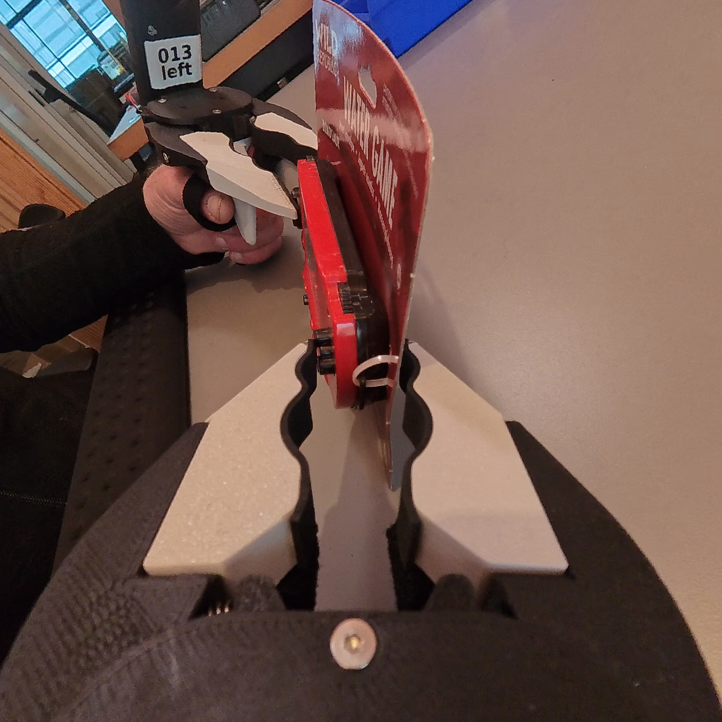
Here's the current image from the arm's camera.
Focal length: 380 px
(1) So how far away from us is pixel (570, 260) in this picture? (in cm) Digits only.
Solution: 20.6
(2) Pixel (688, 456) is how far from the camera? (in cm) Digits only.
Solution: 13.3
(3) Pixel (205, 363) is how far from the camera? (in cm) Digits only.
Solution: 31.7
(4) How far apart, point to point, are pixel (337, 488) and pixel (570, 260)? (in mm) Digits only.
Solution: 171
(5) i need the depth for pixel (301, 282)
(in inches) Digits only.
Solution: 12.5
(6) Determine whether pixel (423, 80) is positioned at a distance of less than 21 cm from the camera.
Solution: No
